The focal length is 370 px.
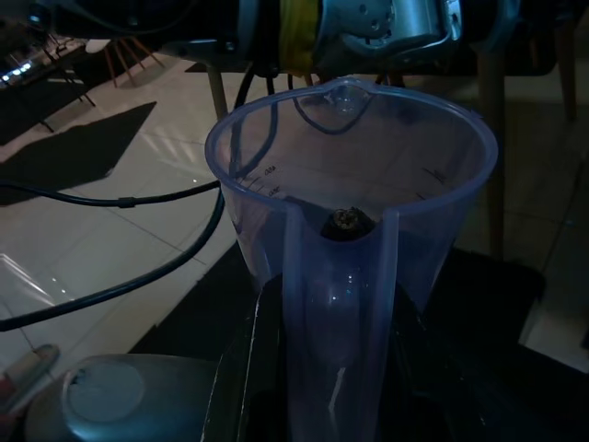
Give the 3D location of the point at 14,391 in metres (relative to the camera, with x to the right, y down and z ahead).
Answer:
(-0.769, 0.484, 1.015)

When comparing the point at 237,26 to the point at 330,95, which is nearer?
the point at 330,95

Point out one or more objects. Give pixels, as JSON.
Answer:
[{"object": "jug", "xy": [354, 238]}]

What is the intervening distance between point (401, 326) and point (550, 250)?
3.169 feet

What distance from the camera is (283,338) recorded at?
0.073 m

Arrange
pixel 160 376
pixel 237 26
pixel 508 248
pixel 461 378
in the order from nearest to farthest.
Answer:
pixel 461 378 → pixel 237 26 → pixel 160 376 → pixel 508 248

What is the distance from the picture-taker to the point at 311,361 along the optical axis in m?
0.081

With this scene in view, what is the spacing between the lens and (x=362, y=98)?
0.151 meters

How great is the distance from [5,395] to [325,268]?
4.263 ft

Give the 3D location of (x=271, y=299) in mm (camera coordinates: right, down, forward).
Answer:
(-5, 18, 79)

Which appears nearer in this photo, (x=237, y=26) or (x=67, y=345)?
(x=237, y=26)

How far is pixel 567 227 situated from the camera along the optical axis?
2.873ft

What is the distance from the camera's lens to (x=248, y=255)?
12.1cm

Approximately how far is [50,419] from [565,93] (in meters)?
1.310

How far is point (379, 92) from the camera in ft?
0.476

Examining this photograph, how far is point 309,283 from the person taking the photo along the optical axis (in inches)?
3.13

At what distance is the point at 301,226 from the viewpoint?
3.13 inches

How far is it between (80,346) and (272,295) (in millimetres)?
1279
